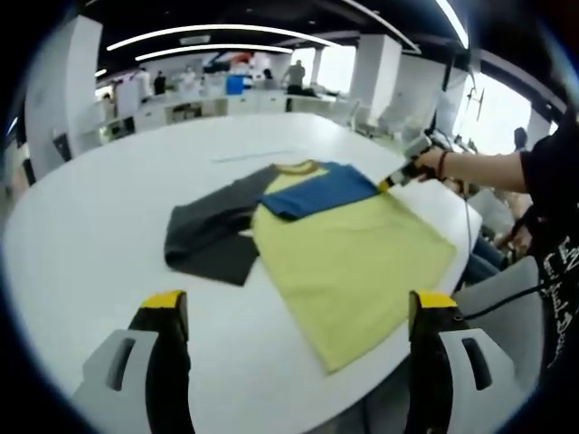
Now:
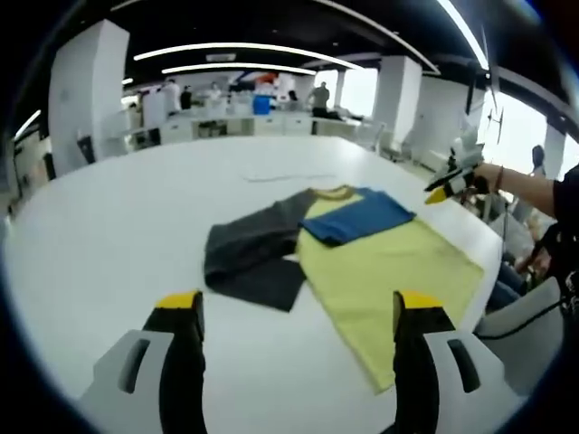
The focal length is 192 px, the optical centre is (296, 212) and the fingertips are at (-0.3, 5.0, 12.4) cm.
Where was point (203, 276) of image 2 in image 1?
[163, 256]
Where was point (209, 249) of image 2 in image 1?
[170, 229]
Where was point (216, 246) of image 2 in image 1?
[176, 226]
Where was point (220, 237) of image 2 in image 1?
[180, 217]
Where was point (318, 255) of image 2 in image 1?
[273, 230]
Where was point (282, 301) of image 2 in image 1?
[236, 276]
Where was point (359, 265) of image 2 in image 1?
[315, 239]
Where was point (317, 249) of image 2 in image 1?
[273, 224]
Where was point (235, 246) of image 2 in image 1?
[193, 225]
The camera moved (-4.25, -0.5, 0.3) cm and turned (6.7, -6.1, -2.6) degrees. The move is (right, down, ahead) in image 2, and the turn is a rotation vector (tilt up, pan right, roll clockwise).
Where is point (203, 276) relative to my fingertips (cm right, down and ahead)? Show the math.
Same point in image 1: (163, 256)
Lens distortion: too large to triangulate
Estimated depth ~ 24.5 cm
Right of the camera ~ -13.6 cm
Down from the camera ~ 9.3 cm
Offset = (right, down, depth) - fingertips = (-13.6, 9.3, 24.5) - (-0.3, 5.0, 12.4) = (-13.3, 4.3, 12.1) cm
Would the fingertips close on that exact spot? no
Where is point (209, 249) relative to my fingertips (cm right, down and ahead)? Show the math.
Same point in image 1: (170, 229)
Lens distortion: too large to triangulate
Estimated depth ~ 27.7 cm
Right of the camera ~ -13.7 cm
Down from the camera ~ 5.7 cm
Offset = (right, down, depth) - fingertips = (-13.7, 5.7, 27.7) - (-0.3, 5.0, 12.4) = (-13.4, 0.7, 15.3) cm
Would the fingertips close on that exact spot? no
